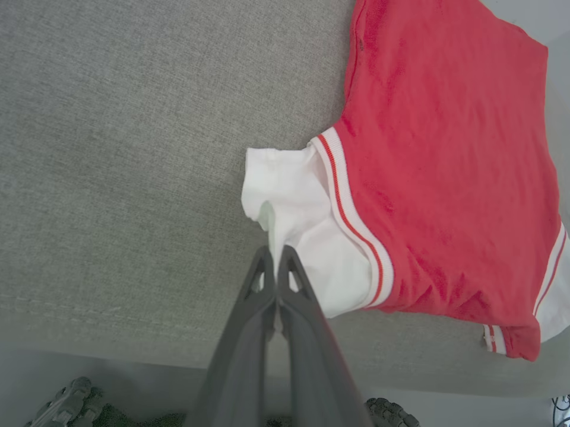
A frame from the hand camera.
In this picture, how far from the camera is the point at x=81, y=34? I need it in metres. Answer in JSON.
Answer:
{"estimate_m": 0.136}
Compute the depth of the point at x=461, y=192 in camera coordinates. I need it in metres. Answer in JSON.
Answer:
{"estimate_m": 0.239}
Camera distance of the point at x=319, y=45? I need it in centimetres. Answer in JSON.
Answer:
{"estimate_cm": 19.3}
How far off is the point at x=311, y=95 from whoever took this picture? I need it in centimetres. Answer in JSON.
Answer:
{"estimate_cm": 18.8}
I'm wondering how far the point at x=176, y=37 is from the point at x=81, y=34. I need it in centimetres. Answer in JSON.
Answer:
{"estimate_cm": 4.6}
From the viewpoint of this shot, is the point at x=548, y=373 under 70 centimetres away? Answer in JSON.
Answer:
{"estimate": true}
